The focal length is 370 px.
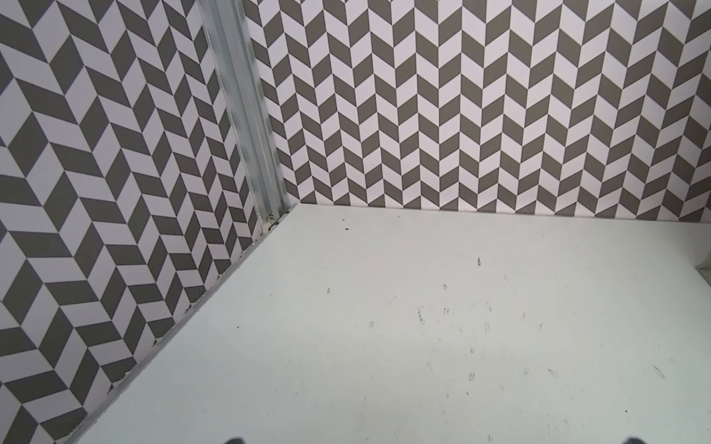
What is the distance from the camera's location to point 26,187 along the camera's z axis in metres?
0.29

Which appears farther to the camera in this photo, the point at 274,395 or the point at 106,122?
the point at 106,122

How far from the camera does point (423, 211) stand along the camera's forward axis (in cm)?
46.0

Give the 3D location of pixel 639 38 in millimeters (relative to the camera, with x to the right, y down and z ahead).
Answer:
(298, -181, 359)

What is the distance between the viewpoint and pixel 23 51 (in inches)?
11.27

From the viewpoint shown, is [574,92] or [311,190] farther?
[311,190]

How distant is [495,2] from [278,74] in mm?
267

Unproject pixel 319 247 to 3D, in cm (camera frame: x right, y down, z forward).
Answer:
(-3.6, 2.7, 41.7)

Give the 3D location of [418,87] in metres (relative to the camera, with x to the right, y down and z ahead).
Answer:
(0.079, -0.152, 0.445)

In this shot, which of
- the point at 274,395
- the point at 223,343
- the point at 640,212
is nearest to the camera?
the point at 274,395

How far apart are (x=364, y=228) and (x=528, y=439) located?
27.0 centimetres

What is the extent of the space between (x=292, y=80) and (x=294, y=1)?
8.3 cm

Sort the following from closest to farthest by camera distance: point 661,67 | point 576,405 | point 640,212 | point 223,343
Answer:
point 576,405, point 223,343, point 661,67, point 640,212

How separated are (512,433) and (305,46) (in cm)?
42.8

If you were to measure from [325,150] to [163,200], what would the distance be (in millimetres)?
202

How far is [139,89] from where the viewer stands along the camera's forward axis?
369 millimetres

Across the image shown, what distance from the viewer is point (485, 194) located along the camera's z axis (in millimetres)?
474

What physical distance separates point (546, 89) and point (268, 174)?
0.36 meters

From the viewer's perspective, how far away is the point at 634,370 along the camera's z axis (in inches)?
9.52

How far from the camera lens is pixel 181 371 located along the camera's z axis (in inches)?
11.70

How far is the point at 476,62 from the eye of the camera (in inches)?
16.38

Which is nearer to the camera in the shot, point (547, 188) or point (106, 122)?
point (106, 122)

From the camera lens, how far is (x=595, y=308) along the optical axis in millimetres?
293
